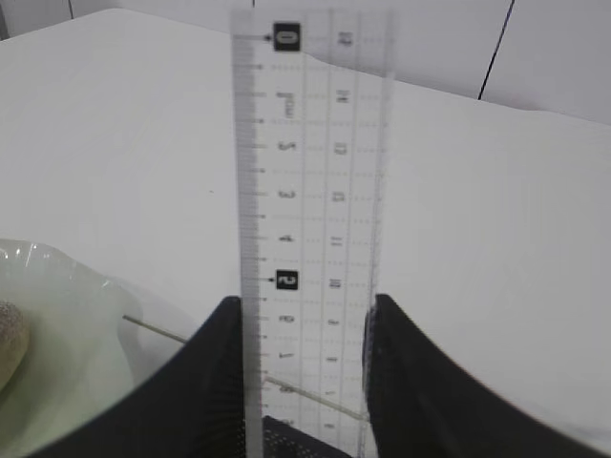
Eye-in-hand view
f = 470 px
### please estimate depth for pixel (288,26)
89 mm.

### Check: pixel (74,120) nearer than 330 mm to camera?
No.

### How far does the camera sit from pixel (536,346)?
346 mm.

